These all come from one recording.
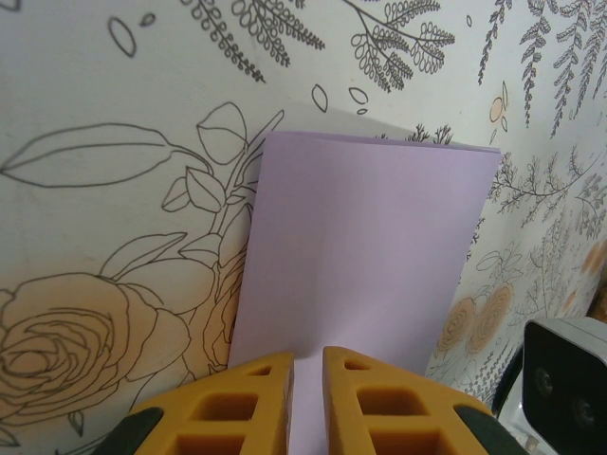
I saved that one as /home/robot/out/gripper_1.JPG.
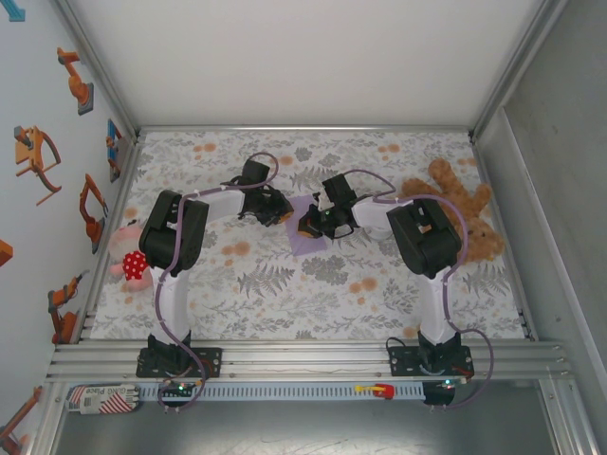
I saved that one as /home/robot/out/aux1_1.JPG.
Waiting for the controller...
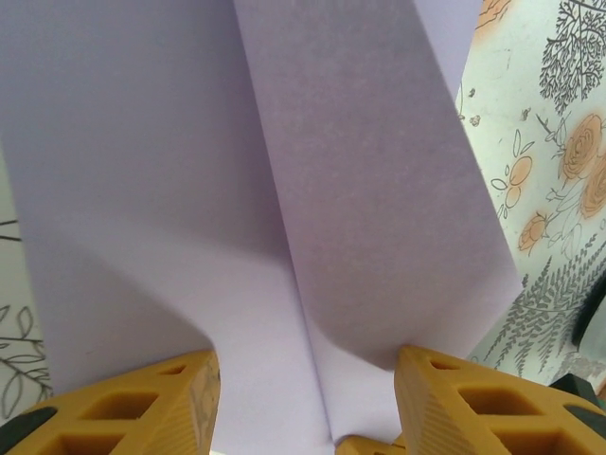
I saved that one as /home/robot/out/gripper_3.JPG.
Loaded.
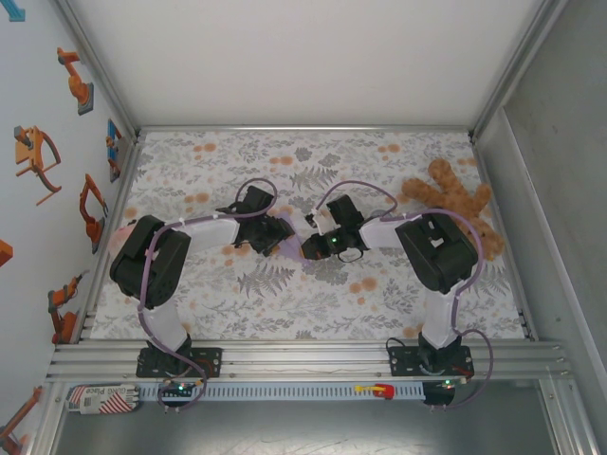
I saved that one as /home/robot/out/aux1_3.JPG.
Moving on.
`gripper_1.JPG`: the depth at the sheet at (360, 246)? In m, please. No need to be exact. 0.09 metres.
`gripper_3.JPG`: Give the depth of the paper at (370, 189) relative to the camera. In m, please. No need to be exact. 0.08 metres.
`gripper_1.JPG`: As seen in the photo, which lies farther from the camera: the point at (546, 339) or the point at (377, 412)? The point at (546, 339).
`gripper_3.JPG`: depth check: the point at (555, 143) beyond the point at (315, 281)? Yep.
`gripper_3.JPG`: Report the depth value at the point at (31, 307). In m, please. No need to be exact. 0.07 metres.
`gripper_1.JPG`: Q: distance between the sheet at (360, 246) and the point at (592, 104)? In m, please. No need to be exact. 0.15 metres.
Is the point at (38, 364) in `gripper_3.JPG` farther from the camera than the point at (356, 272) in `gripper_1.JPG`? Nope.
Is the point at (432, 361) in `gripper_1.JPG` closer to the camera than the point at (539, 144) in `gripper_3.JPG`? Nope.
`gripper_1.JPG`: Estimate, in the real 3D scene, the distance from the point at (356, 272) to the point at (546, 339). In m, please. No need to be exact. 0.09 metres.
